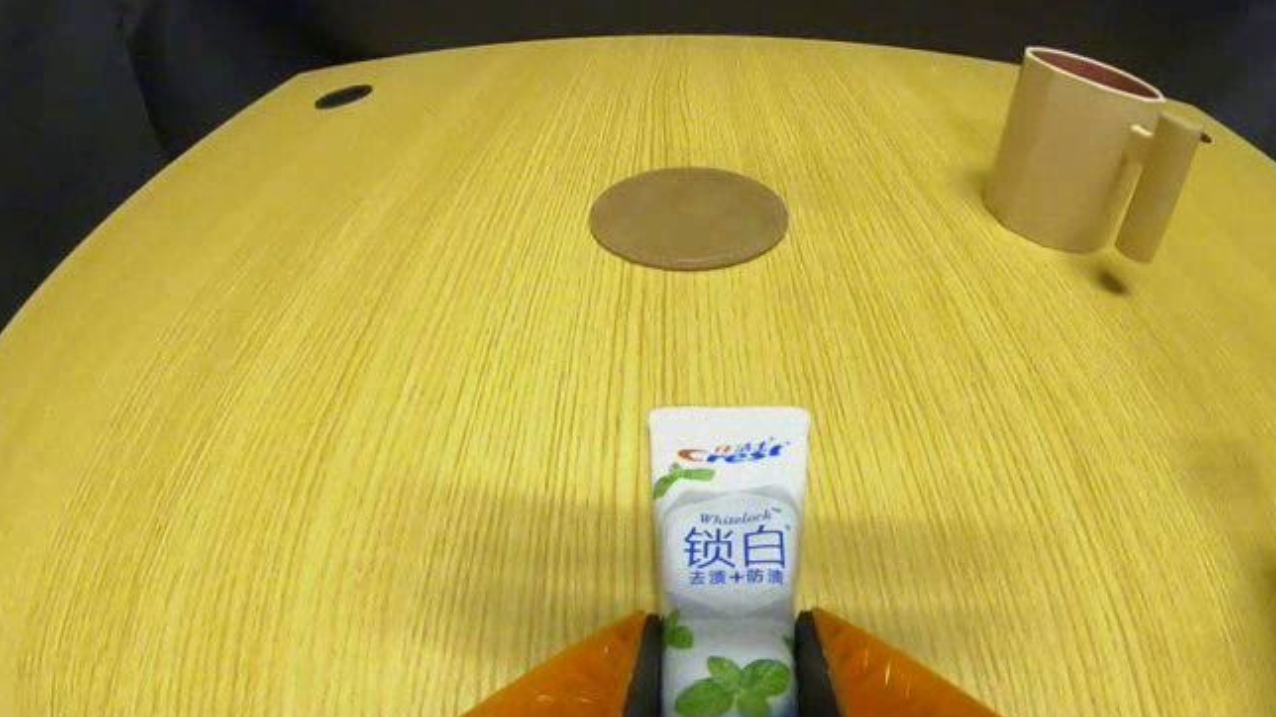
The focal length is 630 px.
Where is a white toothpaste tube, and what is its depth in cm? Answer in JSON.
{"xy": [728, 593], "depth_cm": 12.9}
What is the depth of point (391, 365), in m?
0.208
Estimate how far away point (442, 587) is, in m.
0.149
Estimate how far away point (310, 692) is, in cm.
11.9
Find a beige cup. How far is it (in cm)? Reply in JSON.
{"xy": [1072, 149], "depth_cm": 23.6}
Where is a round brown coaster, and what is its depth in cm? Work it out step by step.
Pixel: (688, 218)
Edges: (589, 218), (787, 218)
Apparent size = 787 - 589 = 198 px
True size ≈ 9.3 cm
Distance from the camera = focal length · true size / apparent size = 630 · 9.3 / 198 = 29.6 cm
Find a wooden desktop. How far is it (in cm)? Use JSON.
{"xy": [306, 436], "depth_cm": 18.0}
